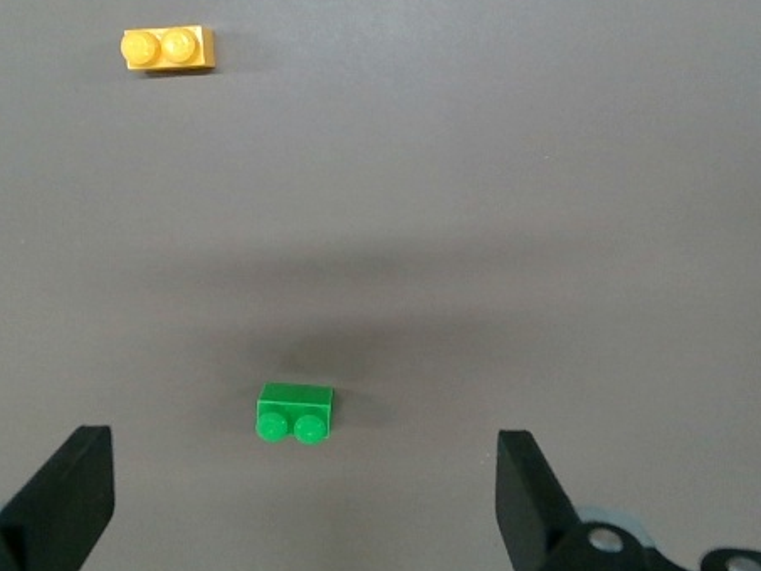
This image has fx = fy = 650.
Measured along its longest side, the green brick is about 6.3cm.
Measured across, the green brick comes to 4.1cm.
